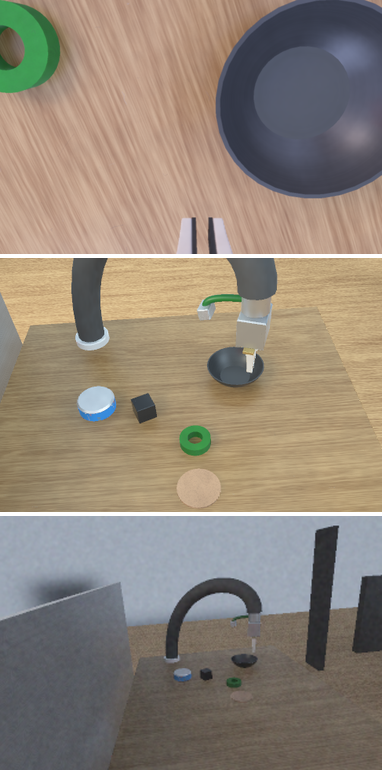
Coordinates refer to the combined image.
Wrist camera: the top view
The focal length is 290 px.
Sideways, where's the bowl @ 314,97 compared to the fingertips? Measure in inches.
right 3.5
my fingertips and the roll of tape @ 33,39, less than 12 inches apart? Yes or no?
yes
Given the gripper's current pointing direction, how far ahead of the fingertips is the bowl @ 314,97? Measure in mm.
97
